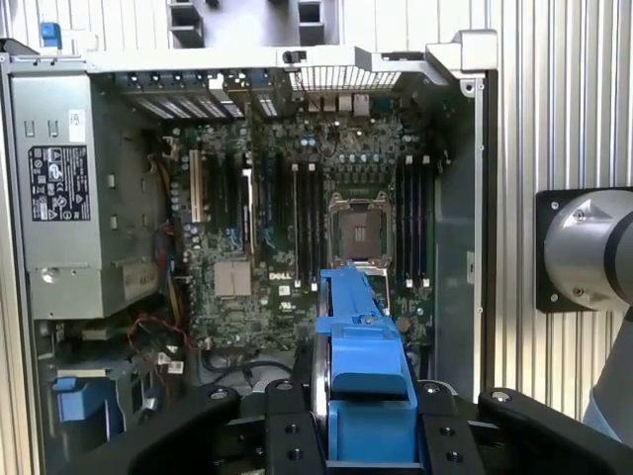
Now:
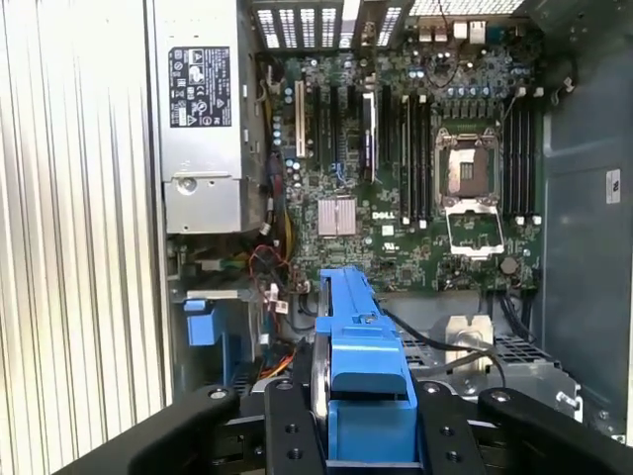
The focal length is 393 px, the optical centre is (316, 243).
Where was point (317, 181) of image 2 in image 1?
[216, 244]
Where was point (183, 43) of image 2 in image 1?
[42, 142]
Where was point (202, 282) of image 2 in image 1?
[76, 359]
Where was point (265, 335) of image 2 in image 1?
[151, 400]
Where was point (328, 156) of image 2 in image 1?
[226, 220]
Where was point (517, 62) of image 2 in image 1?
[408, 129]
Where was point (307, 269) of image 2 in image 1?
[208, 327]
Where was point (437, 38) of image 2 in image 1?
[326, 108]
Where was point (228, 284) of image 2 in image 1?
[106, 357]
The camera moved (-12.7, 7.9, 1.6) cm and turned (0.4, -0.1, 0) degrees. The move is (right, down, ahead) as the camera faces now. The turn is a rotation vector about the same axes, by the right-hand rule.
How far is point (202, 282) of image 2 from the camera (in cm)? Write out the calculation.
Match in image 1: (76, 359)
Lens distortion: small
With the camera's turn undone = (76, 359) rotated by (-0.4, 0.1, 0) degrees = (76, 362)
Shift in x = 76 - 202 = -126 px
Pixels from centre = 76 - 316 = -240 px
Depth = (focal length * move right - pixels from centre * move ahead) / shift = (393 * (-12.7) - (-240) * 1.6) / (-126) = (-4991.1 - (-384)) / (-126) = -4607.1 / (-126) = 36.6 cm
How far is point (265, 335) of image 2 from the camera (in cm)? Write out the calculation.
Match in image 1: (151, 400)
Lens distortion: small
With the camera's turn undone = (151, 400) rotated by (-0.4, 0.1, 0) degrees = (151, 403)
Shift in x = 151 - 265 = -114 px
Pixels from centre = 151 - 316 = -165 px
Depth = (focal length * move right - pixels from centre * move ahead) / shift = (393 * (-12.7) - (-165) * 1.6) / (-114) = (-4991.1 - (-264)) / (-114) = -4727.1 / (-114) = 41.5 cm
